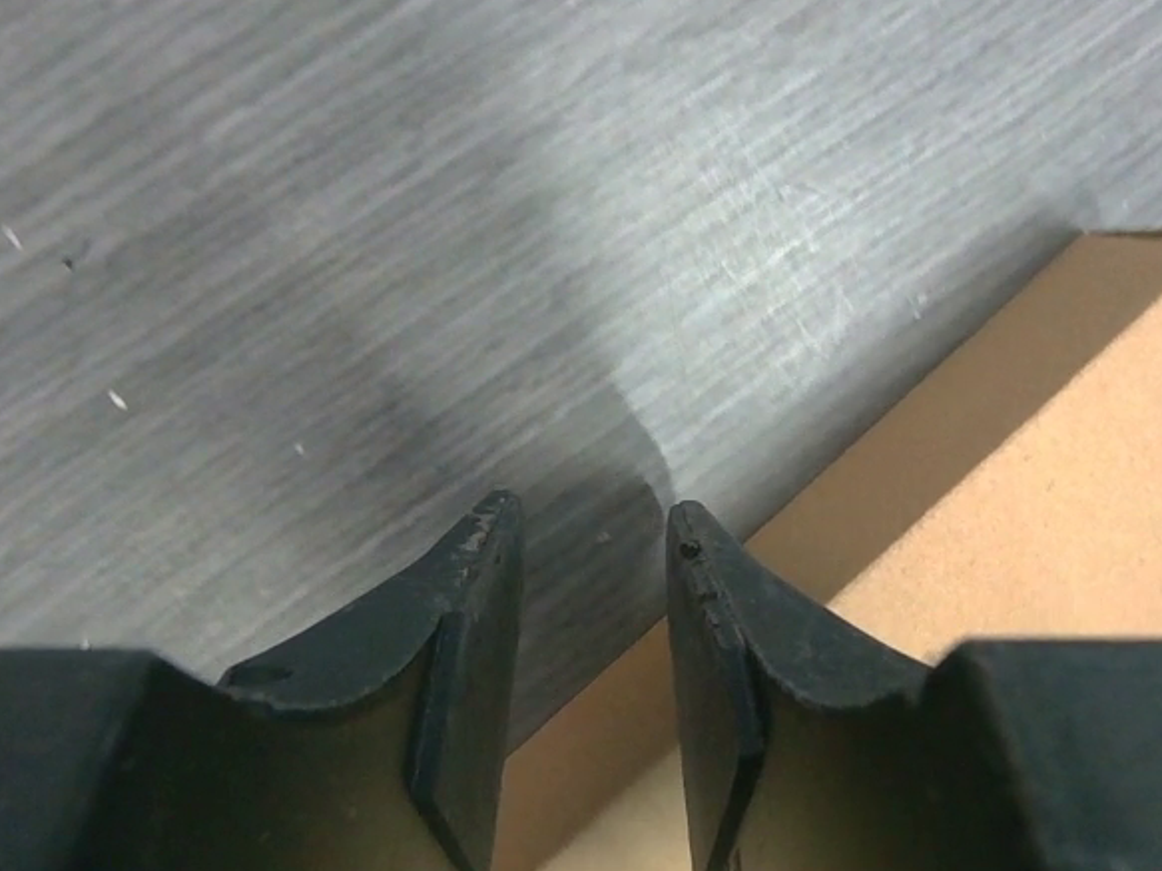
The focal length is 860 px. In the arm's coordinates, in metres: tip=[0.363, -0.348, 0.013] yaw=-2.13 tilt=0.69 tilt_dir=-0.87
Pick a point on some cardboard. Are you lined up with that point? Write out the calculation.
Cardboard: pixel (1107, 485)
Going straight down, the gripper lands at: (590, 511)
Offset right in the image ≈ 0.079 m
Offset up in the image ≈ 0.008 m
Image right, in the arm's axes = (cos(yaw), sin(yaw)) = (cos(-2.13), sin(-2.13)) = (-0.531, -0.848)
Image up, in the arm's axes = (-sin(yaw), cos(yaw)) = (0.848, -0.531)
Move = offset right × image right + offset up × image up = 0.079 × (-0.531, -0.848) + 0.008 × (0.848, -0.531) = (-0.035, -0.071) m
Goal = tip + move = (0.363, -0.348) + (-0.035, -0.071) = (0.328, -0.419) m
Length of the move = √((-0.035)² + (-0.071)²) = 0.079 m
Lined up (within 0.02 m)? 0.079 ≥ 0.02, so no
